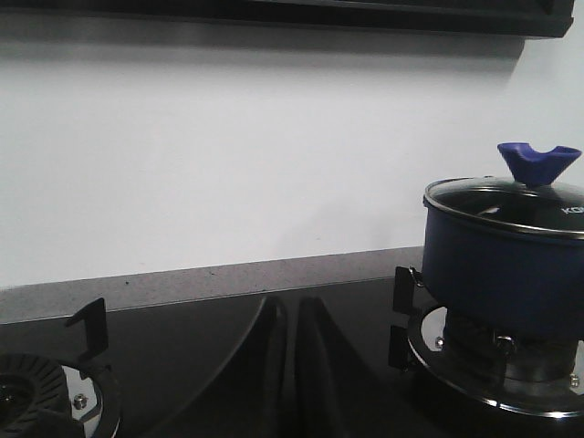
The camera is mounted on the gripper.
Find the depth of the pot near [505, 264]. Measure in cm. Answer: About 32.2cm
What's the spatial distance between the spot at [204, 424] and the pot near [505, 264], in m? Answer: About 0.307m
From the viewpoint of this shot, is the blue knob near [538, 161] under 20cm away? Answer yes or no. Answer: No
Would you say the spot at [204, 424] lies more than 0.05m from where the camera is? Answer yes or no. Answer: Yes
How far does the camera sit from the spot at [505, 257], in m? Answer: About 0.320m
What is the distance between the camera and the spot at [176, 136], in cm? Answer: About 53.5cm
